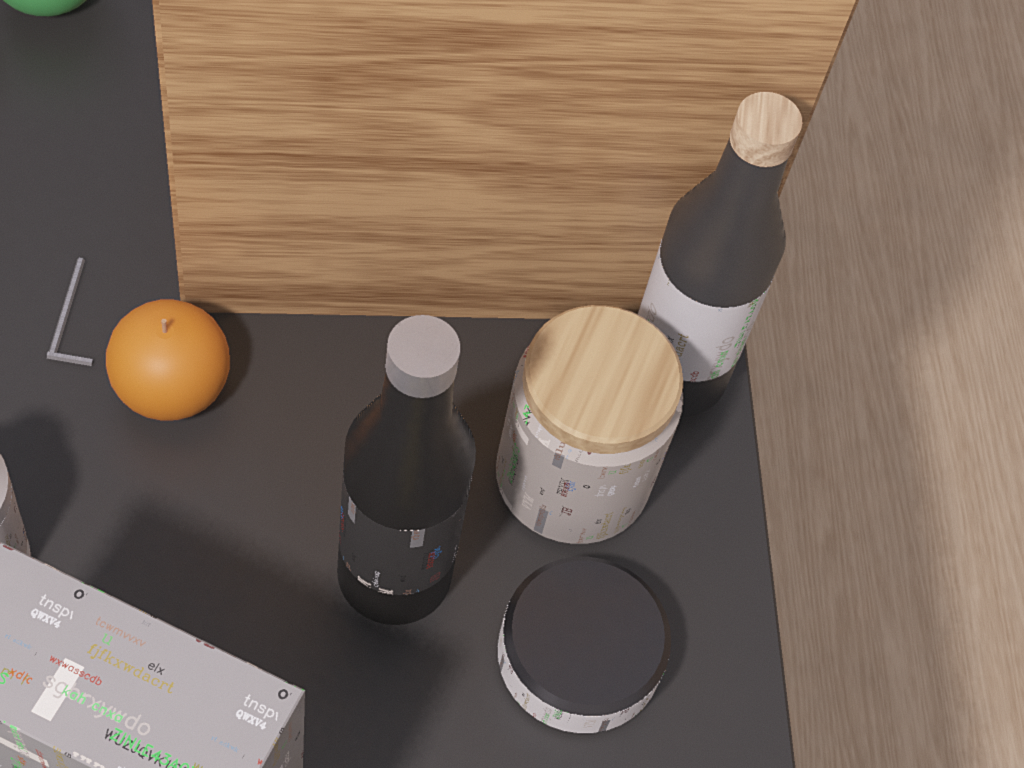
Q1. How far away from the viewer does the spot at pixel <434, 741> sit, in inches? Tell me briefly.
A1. Depth: 35.6 inches.

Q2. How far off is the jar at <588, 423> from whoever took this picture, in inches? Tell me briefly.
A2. Somewhere near 34.3 inches.

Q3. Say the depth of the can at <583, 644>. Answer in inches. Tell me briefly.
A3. 35.5 inches.

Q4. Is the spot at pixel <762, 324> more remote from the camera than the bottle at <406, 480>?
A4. yep

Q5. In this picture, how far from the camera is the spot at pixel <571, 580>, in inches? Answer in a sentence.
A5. That's 36.2 inches.

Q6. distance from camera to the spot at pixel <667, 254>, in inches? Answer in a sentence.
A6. I'd say 35.8 inches.

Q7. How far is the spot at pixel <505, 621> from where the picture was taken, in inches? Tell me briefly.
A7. 35.7 inches from the camera.

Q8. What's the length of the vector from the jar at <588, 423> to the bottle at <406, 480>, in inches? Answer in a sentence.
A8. It comes to 4.3 inches.

